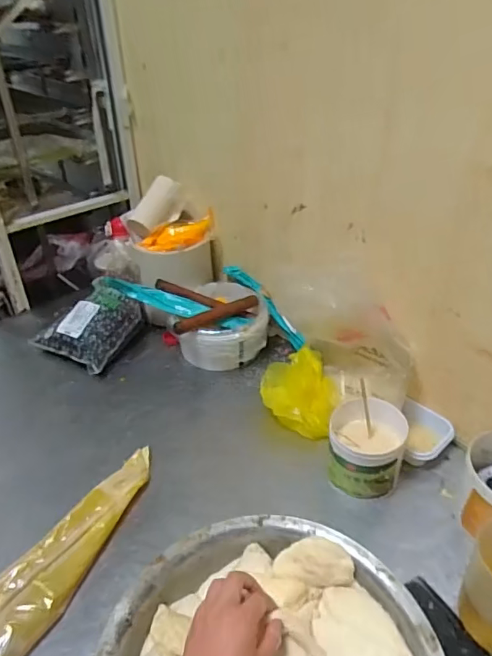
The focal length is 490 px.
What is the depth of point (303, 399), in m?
0.87
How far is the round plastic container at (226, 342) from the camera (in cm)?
111.0
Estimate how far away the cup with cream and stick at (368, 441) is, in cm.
81.1
